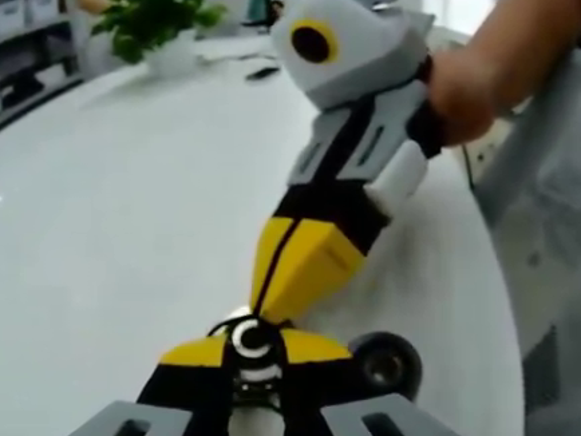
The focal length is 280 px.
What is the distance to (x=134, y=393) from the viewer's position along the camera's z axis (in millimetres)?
109

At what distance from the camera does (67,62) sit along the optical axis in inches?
63.61

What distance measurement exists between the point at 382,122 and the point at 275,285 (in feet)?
0.287

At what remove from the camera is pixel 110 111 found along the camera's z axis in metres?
0.462

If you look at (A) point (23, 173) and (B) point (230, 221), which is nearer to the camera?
(B) point (230, 221)

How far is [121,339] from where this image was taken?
132 millimetres

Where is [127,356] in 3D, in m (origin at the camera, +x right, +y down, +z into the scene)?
(-0.086, 0.078, 0.124)

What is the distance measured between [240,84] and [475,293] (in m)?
0.529

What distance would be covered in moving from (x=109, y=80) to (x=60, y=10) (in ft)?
4.979

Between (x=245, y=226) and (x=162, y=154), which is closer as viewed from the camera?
(x=245, y=226)

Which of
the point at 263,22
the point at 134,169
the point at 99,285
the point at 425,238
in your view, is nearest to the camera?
the point at 99,285

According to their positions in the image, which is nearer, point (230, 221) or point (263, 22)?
point (230, 221)

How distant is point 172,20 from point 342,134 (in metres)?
0.635

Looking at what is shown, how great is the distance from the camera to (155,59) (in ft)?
1.944

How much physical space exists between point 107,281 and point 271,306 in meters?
0.128

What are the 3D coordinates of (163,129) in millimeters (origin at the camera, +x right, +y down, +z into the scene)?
(-176, -126, 359)

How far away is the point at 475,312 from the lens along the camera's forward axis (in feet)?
0.483

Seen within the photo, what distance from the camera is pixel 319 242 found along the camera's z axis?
10.6cm

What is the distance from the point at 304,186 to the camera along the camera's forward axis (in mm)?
144

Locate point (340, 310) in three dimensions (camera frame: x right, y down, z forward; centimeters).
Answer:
(2.9, 5.2, 15.5)

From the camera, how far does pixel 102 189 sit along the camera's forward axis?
0.247m

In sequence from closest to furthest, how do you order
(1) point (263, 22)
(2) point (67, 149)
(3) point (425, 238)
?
(3) point (425, 238), (2) point (67, 149), (1) point (263, 22)

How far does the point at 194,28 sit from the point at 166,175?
1.914 feet
